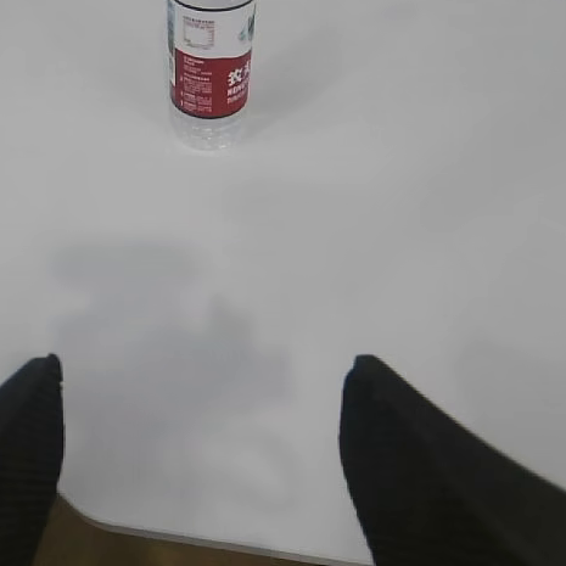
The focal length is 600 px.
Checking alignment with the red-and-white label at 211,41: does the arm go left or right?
right
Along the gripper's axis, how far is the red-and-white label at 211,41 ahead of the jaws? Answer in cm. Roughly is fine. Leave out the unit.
33
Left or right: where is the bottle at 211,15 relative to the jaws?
right
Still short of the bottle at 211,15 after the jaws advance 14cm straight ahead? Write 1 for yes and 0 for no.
1
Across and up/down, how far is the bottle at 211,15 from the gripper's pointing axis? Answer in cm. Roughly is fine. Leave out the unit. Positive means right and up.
(1, 5)
